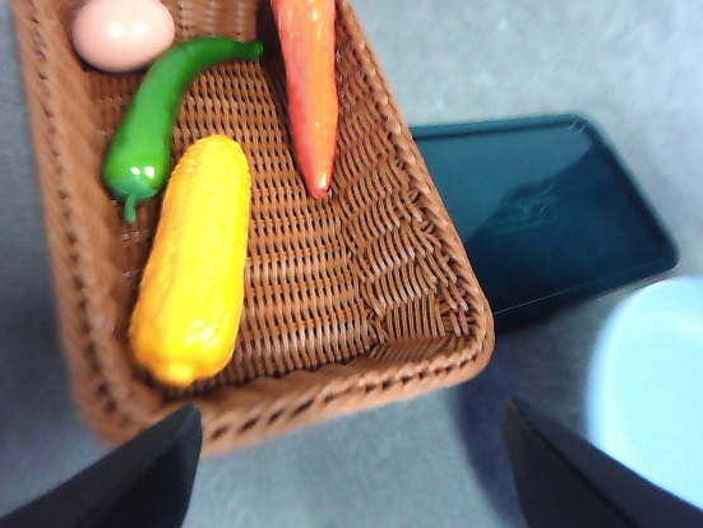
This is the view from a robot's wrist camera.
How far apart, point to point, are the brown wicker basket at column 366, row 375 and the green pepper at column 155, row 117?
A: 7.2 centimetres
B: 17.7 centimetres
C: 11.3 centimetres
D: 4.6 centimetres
B: 17.7 centimetres
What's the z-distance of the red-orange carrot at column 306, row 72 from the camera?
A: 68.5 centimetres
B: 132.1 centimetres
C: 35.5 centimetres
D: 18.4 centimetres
C: 35.5 centimetres
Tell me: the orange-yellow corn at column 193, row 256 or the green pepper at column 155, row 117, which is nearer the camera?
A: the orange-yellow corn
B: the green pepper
A: the orange-yellow corn
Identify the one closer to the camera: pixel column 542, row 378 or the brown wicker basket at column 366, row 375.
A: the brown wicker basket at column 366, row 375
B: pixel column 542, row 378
A: the brown wicker basket at column 366, row 375
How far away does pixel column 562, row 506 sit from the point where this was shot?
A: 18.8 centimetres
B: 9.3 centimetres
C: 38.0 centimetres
B: 9.3 centimetres
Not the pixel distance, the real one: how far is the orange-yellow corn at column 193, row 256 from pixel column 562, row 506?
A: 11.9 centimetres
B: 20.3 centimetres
B: 20.3 centimetres
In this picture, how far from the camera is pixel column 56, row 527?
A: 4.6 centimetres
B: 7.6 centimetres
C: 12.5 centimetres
B: 7.6 centimetres
